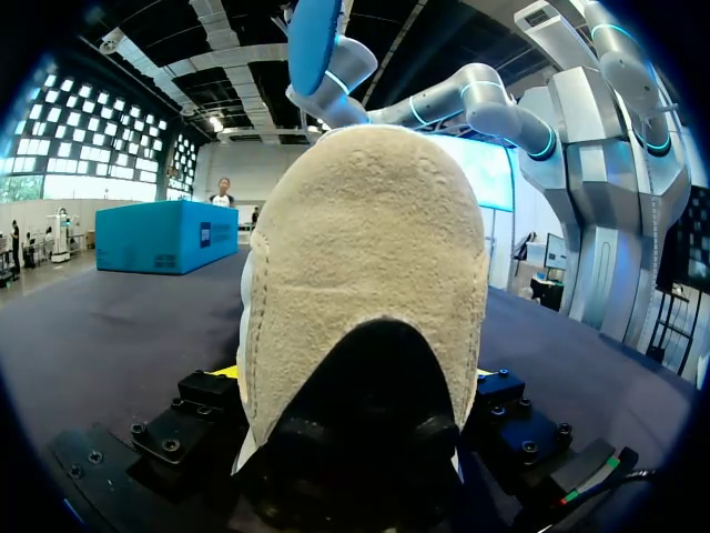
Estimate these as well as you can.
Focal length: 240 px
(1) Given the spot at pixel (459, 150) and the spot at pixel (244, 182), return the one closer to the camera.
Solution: The spot at pixel (459, 150).
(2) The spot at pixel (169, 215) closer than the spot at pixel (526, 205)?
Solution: Yes.
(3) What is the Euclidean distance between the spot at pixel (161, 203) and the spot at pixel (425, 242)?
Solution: 0.46 metres.
